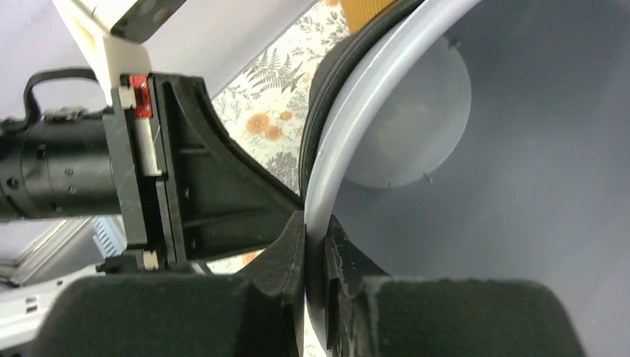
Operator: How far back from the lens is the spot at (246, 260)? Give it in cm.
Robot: 51 cm
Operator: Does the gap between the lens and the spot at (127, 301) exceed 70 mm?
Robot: No
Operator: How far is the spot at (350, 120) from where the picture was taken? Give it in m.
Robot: 0.10 m
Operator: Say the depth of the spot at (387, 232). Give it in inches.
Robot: 8 in
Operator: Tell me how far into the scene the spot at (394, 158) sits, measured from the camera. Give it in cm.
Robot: 20 cm
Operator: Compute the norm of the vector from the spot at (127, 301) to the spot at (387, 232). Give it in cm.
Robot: 19 cm
